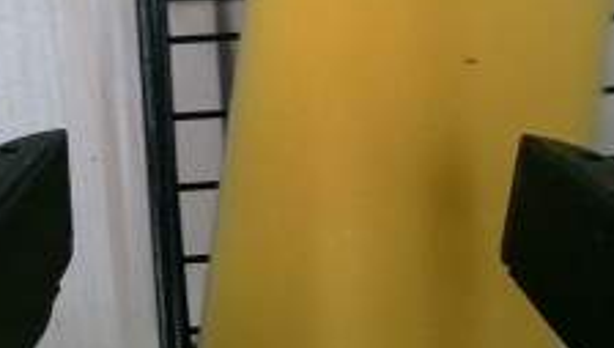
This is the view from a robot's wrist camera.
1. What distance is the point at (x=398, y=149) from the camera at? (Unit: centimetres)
11.5 centimetres
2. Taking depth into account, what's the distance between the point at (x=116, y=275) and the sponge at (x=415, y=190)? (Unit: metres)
0.101 metres
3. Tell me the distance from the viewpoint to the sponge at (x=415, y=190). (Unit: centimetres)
11.7 centimetres
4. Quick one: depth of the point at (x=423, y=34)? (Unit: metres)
0.113 metres
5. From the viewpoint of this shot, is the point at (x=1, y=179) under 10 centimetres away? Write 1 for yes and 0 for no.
1
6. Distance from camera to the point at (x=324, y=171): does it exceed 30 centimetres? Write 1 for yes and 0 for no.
0
